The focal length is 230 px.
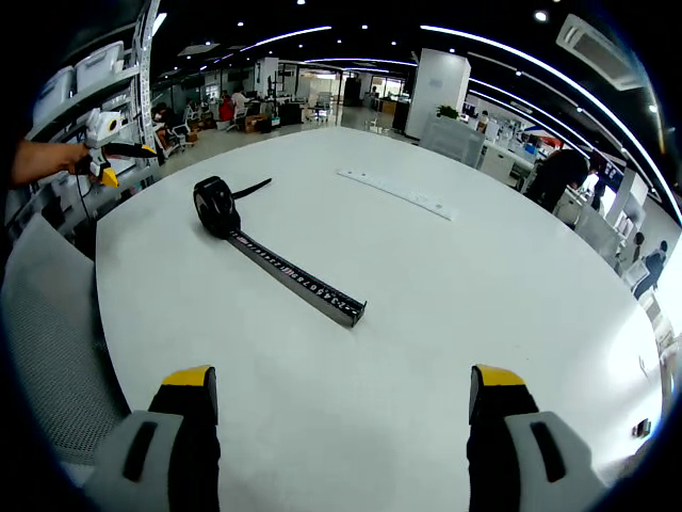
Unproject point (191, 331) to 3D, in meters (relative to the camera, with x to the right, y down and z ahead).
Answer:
(-0.170, 0.074, 0.201)

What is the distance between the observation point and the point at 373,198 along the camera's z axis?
0.448 m

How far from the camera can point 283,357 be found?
0.660 feet

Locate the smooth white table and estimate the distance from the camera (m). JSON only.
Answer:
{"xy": [448, 309], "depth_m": 0.263}

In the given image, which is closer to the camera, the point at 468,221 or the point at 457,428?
the point at 457,428

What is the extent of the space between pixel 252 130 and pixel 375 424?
187.29 inches

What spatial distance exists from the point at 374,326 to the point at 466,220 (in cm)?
35.5

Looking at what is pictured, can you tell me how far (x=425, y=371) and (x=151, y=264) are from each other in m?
0.407

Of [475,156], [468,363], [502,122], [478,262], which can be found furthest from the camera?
[502,122]

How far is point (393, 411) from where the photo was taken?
172 millimetres

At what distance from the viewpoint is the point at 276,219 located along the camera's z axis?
364 millimetres

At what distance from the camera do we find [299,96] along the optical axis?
4419mm

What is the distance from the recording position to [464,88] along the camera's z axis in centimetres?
350.7

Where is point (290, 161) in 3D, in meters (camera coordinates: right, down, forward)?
(-0.151, -0.291, 0.579)

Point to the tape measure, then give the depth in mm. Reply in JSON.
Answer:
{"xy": [215, 206], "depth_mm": 285}

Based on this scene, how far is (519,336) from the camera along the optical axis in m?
0.236

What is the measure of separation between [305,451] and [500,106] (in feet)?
23.918

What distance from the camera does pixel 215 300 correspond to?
0.236 m
